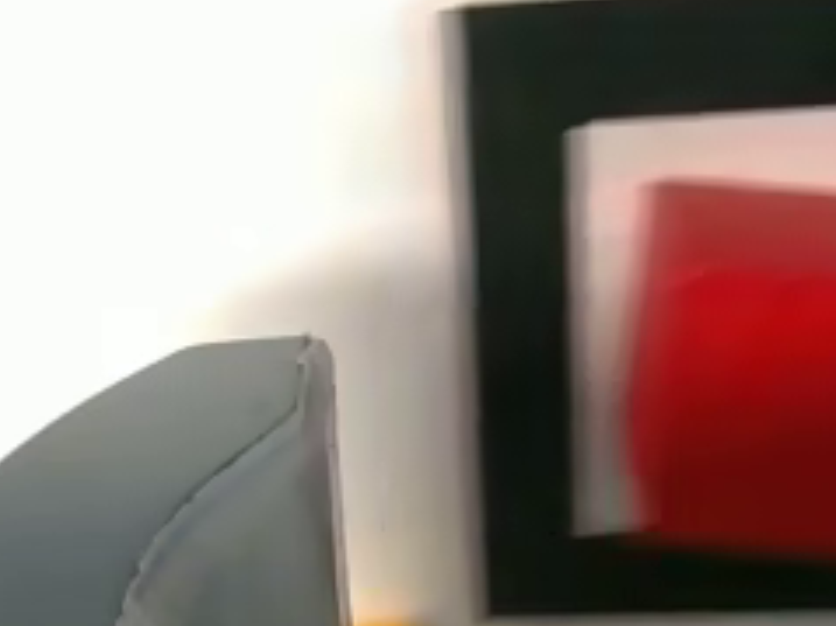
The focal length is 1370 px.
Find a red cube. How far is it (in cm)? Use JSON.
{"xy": [820, 333], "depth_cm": 17.2}
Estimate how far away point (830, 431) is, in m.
0.18
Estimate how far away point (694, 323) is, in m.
0.17
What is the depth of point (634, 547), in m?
0.23
